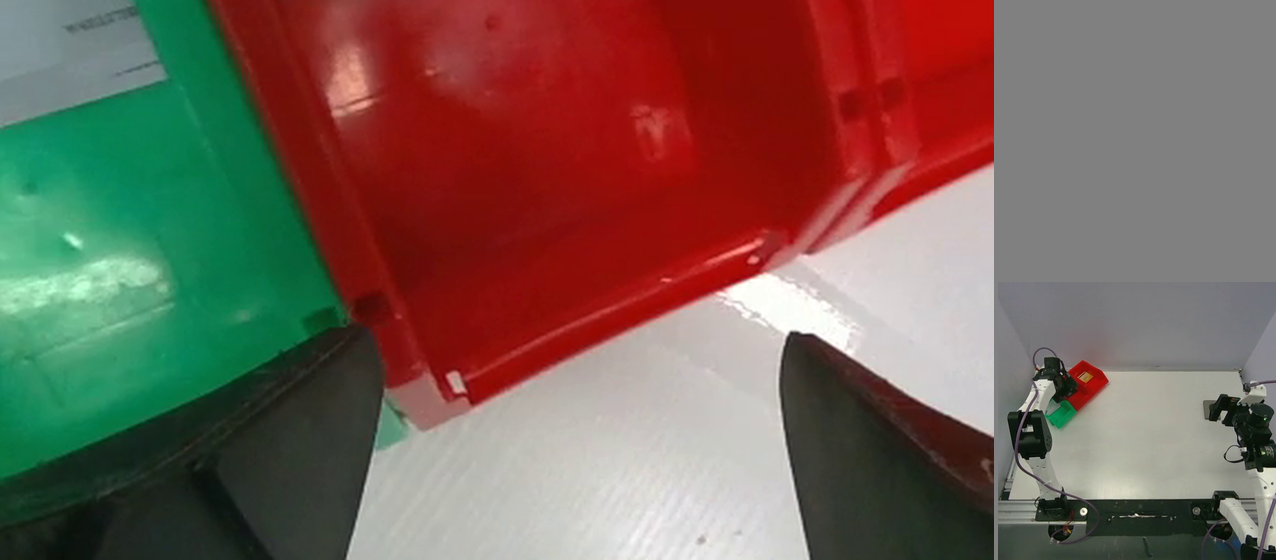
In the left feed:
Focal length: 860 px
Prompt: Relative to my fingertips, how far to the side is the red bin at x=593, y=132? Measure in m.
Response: For the red bin at x=593, y=132: 0.003 m right.

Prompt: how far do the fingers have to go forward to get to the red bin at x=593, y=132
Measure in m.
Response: I'd say 0.100 m.

